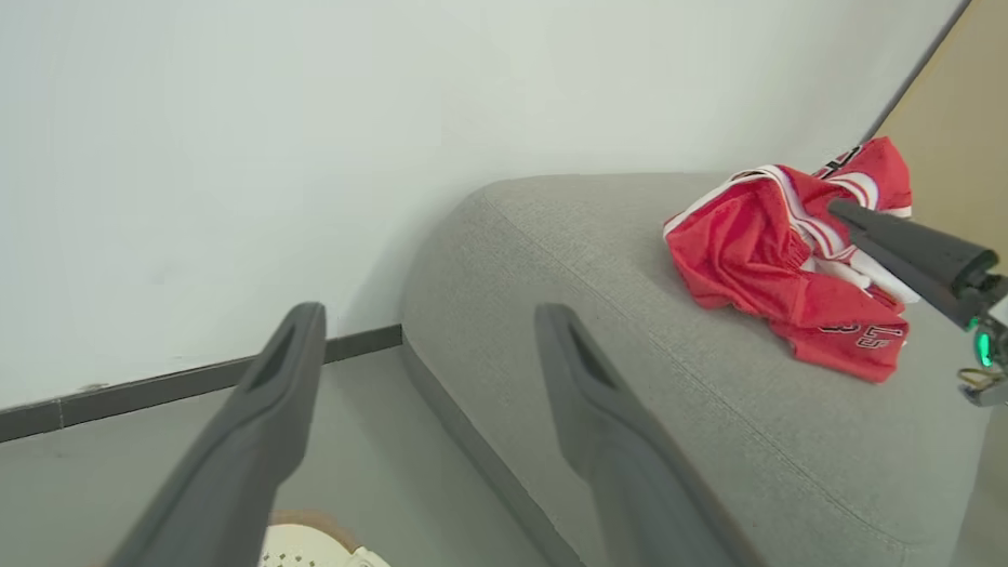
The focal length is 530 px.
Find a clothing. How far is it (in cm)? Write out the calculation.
Location: (766, 256)
Opposite edges: (777, 166), (824, 365)
Size in pixels = √((824 - 777)² + (365 - 166)²) = 204 px
Physical size ≈ 17.2 cm
Depth = focal length × physical size / size in pixels = 530 × 17.2 / 204 = 44.7 cm
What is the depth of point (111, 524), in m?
0.486
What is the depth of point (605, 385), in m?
0.081
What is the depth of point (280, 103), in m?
0.465
